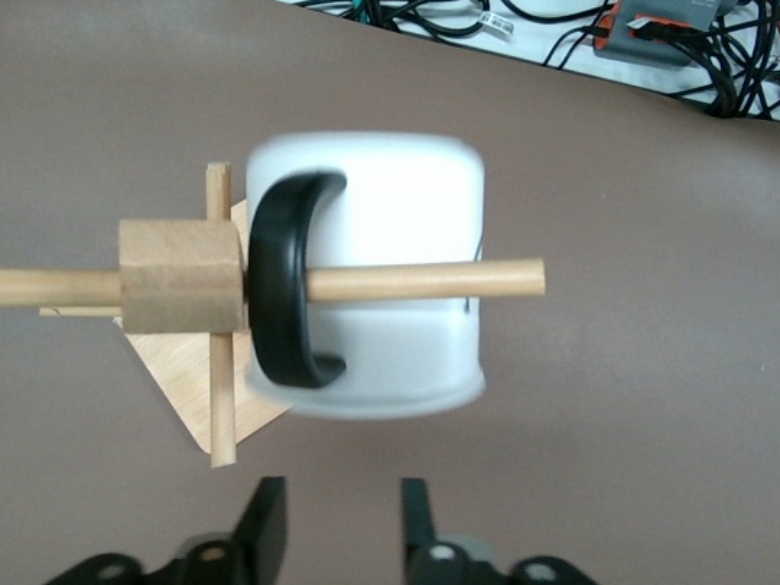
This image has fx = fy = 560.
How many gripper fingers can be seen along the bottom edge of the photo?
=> Two fingers
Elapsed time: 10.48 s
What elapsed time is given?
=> 10.48 s
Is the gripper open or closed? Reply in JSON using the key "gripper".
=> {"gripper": "open"}
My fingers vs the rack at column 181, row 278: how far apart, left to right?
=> From here, 3.4 centimetres left.
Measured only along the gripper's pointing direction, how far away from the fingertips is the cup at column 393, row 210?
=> Approx. 2.6 centimetres.
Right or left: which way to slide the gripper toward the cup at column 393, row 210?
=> I'm going with right.
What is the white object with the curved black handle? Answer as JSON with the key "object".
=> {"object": "mug"}
